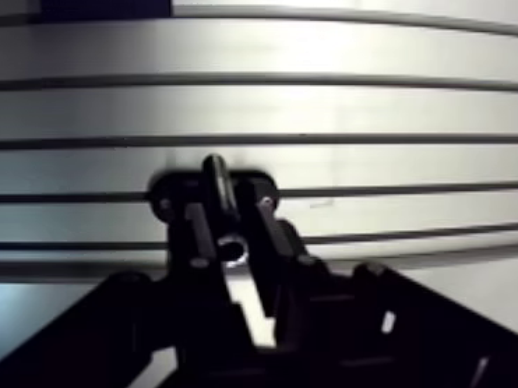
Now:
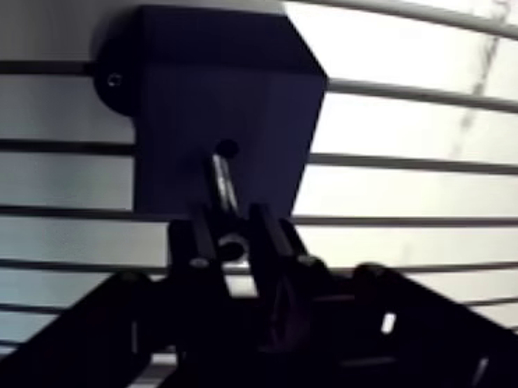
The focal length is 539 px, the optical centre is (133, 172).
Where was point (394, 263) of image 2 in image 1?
[332, 128]
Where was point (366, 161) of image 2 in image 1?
[271, 14]
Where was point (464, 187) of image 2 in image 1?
[380, 40]
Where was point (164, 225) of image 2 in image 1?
[101, 91]
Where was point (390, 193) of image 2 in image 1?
[303, 46]
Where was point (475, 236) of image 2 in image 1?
[412, 98]
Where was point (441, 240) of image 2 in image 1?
[376, 102]
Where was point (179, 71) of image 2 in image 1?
out of view
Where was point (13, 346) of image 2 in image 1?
out of view
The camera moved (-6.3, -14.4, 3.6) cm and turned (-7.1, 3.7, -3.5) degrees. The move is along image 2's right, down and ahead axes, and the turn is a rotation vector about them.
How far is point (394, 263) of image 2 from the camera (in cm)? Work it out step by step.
Match in image 1: (332, 128)
Lens distortion: too large to triangulate
Estimated depth ≈ 36.4 cm
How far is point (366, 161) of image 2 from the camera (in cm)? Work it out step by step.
Match in image 1: (271, 14)
Lens distortion: too large to triangulate
Estimated depth ≈ 31.3 cm
